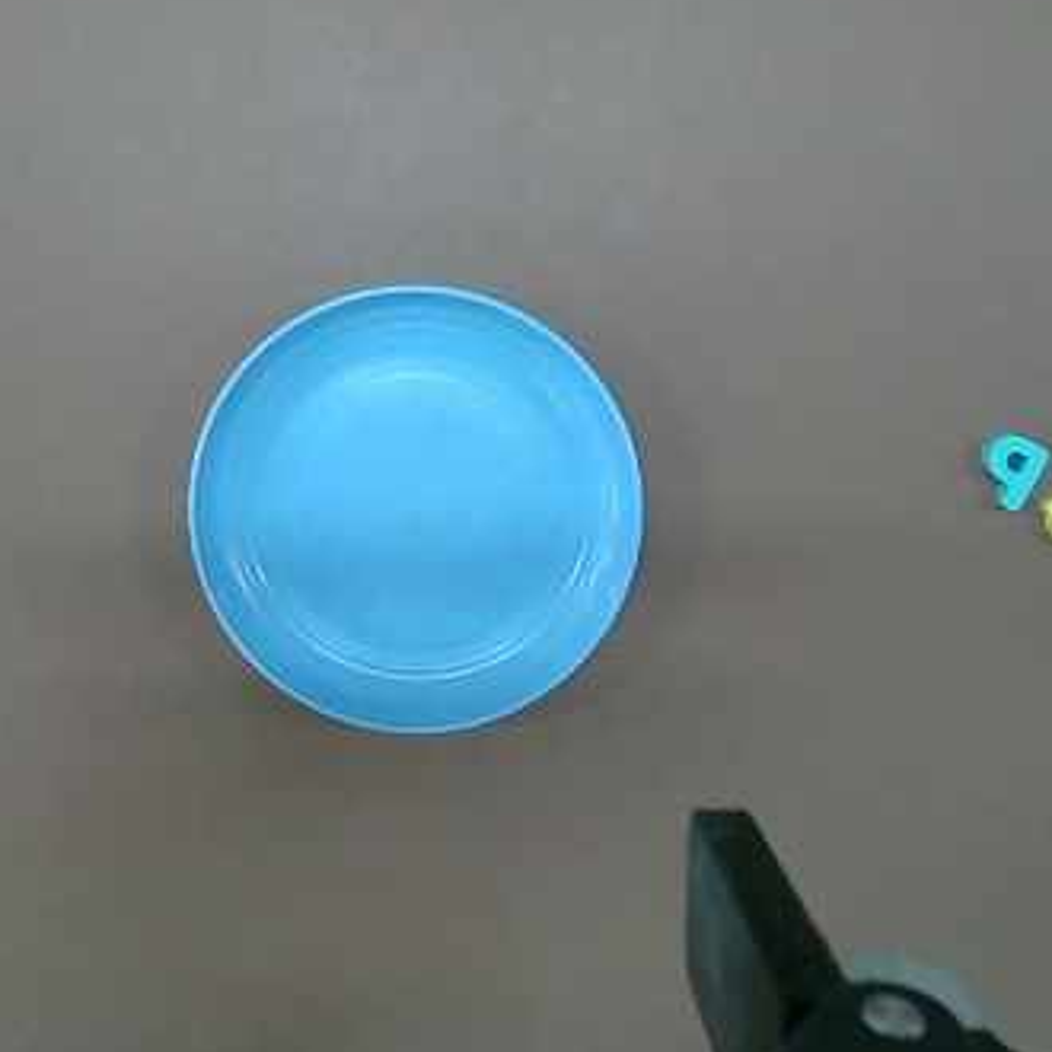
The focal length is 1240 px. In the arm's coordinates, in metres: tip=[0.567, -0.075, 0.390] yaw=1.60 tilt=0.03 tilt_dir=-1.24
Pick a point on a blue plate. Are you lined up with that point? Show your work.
Blue plate: pixel (412, 476)
Spot straight below the gripper: (409, 424)
Gap right in the picture ≈ 0.001 m
Gap up in the picture ≈ -0.023 m
Picture right, in the arm's axes = (cos(yaw), sin(yaw)) = (cos(1.60), sin(1.60)) = (-0.029, 1.000)
Picture up, in the arm's axes = (-sin(yaw), cos(yaw)) = (-1.000, -0.029)
Move = gap right * picture right + gap up * picture up = 0.001 * (-0.029, 1.000) + (-0.023) * (-1.000, -0.029) = (0.023, 0.002) m
Target = tip + move = (0.567, -0.075) + (0.023, 0.002) = (0.590, -0.073) m
Length of the move = sqrt(0.023^2 + 0.002^2) = 0.023 m
Lined up (within 0.02 m)? 0.023 >= 0.02, so no
